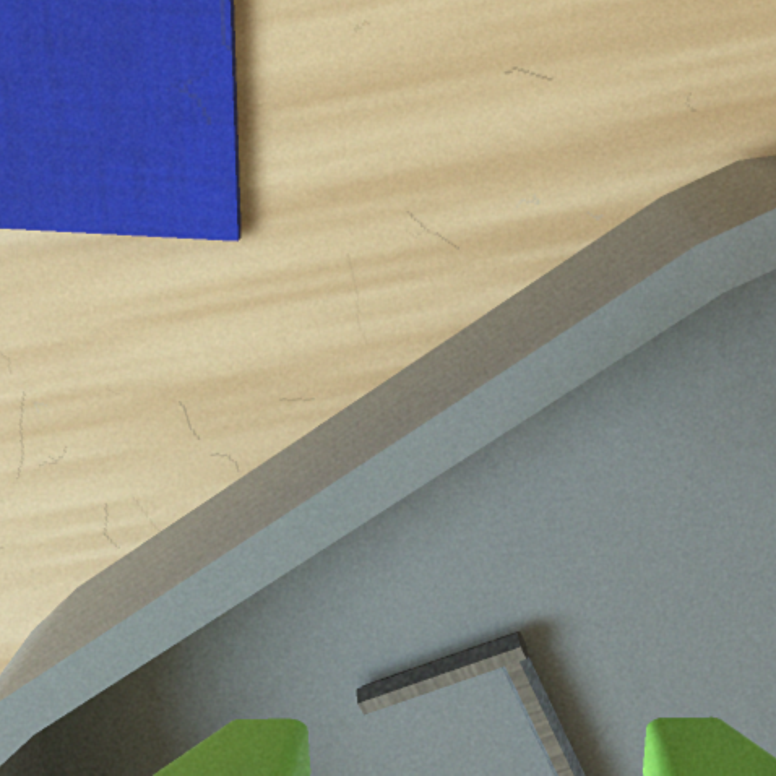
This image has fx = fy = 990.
Operator: How far is the point at (637, 453) beyond where the jaws currently end, along the gripper axis (centimetres)? Leave out the unit.
Robot: 4.3
Operator: Robot, how far forward along the tool axis is the point at (543, 495) from your fingertips (centimetres)? Leave out the unit.
Robot: 4.3
Operator: The point at (231, 573): still ahead of the fingertips after they advance 1 cm in the direction they face? (yes/no)
Robot: yes
Operator: Determine the left-right offset of the point at (543, 495) from the fingertips. Report lengths in centimetres.
Robot: 0.9 to the right
Operator: Measure the sideways offset of the point at (231, 573) from the jaws. Report lengths in centimetres.
Robot: 2.9 to the left
Operator: Move the end effector until it points at the point at (637, 453) — how far in each direction, sideways and vertical (centimetres)?
Robot: 2.1 to the right, then 1.0 up
